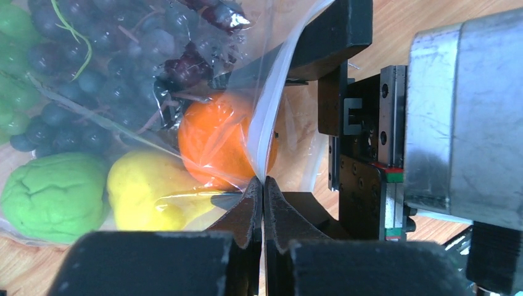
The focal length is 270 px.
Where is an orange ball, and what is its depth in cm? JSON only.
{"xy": [214, 123], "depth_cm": 16.3}
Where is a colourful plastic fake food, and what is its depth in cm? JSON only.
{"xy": [55, 209], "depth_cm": 17.4}
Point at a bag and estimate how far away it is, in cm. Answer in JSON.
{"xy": [139, 111], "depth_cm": 17.5}
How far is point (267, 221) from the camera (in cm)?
8.7
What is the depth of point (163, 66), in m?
0.16
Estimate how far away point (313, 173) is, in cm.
25.9
